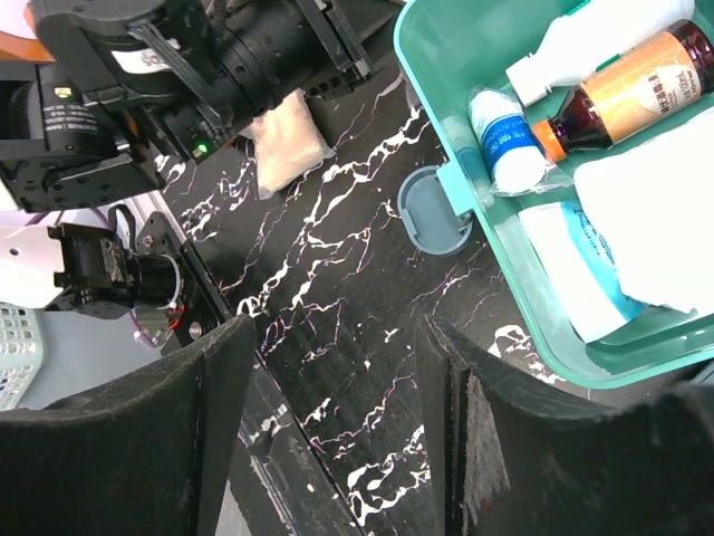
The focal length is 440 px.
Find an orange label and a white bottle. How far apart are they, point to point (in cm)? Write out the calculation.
Orange label: at (653, 83), depth ≈ 23.8 cm
White bottle: at (586, 38), depth ≈ 25.9 cm
Gap across the image ≈ 4.4 cm
Depth gap = 25.9 − 23.8 = 2.1 cm
Straight-line distance = √(gap across the image² + depth gap²) = √(4.4² + 2.1²) = 4.9 cm
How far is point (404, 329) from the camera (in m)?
0.36
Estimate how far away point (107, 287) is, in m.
0.42
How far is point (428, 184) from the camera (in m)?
0.24
